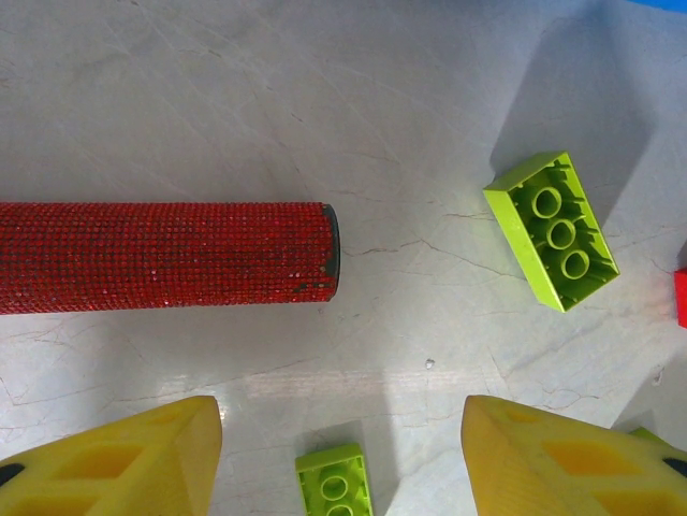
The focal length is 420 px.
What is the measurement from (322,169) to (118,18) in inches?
3.67

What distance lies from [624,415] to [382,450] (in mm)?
139

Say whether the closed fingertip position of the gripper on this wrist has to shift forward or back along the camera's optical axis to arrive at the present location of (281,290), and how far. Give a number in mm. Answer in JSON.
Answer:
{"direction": "forward", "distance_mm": 56}

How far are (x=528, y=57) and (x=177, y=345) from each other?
198mm

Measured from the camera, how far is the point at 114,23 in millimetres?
154

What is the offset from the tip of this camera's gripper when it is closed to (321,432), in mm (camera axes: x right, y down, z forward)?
(-8, 48, 108)

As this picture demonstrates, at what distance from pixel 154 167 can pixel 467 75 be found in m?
0.136

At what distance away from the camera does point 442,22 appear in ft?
0.573

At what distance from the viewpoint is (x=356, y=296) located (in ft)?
0.627

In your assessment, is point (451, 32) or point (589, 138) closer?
point (451, 32)

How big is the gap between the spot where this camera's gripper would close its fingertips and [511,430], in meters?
0.036

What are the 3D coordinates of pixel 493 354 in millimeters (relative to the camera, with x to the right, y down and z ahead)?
(78, 47, 210)

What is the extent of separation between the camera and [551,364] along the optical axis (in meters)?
0.217

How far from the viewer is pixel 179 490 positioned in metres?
0.071

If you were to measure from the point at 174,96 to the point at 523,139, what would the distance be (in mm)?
151

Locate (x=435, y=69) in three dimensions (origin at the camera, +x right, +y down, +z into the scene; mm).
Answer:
(42, -80, 178)

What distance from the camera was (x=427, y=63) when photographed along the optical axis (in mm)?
177

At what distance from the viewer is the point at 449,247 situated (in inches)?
7.65

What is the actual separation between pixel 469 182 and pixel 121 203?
14.3 cm

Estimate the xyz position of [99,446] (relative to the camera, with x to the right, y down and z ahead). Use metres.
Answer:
(-0.040, 0.031, 0.070)

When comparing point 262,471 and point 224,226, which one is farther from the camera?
point 262,471

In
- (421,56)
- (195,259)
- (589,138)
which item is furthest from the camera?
(589,138)

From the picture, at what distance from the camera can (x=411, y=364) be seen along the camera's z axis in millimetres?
203

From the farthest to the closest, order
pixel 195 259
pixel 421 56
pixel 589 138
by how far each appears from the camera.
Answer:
1. pixel 589 138
2. pixel 421 56
3. pixel 195 259

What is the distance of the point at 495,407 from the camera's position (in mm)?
81

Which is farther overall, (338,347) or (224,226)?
(338,347)

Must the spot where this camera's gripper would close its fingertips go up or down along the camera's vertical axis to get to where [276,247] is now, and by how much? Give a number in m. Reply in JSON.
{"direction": "up", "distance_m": 0.039}
